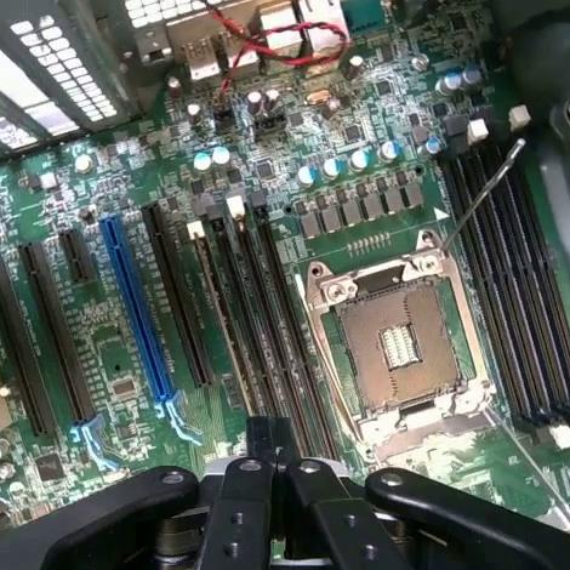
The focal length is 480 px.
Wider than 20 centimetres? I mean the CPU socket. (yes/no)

No.

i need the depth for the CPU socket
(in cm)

23.4

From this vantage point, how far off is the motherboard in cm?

23.4

